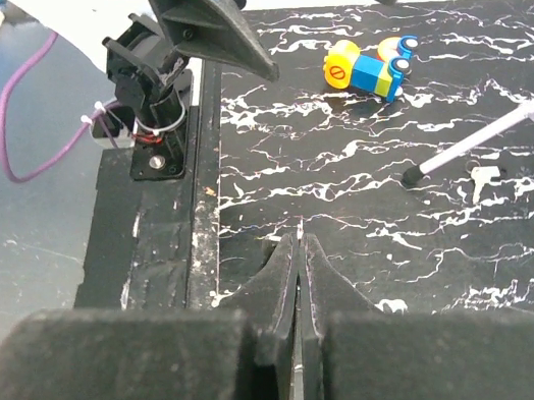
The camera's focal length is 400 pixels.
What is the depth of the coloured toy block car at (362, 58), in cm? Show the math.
Actual size ~ 11.6 cm
Edges: (329, 50), (410, 71)
Size in the image = sqrt((410 - 329)**2 + (71 - 50)**2) = 84 px
Distance from the camera = focal length * actual size / size in the image = 400 * 11.6 / 84 = 55.2 cm
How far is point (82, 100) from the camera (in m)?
0.587
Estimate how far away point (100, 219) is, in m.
0.484
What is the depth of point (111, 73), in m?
0.461
